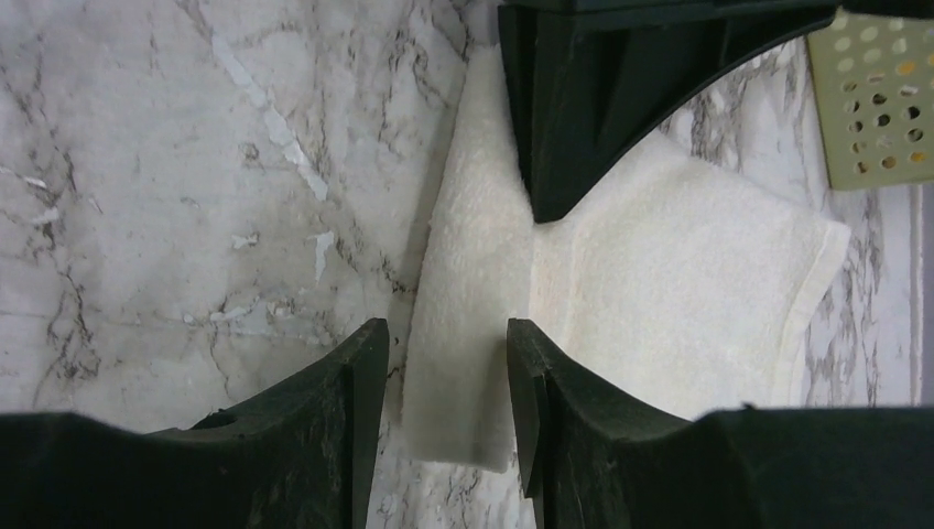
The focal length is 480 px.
1. Relative to the gripper, how far over to the left or right is the white towel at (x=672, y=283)?
For the white towel: 11cm to the right.
2. How far ahead of the fingertips is the white towel, measured along the gripper's pointing direction?
Approximately 6cm.
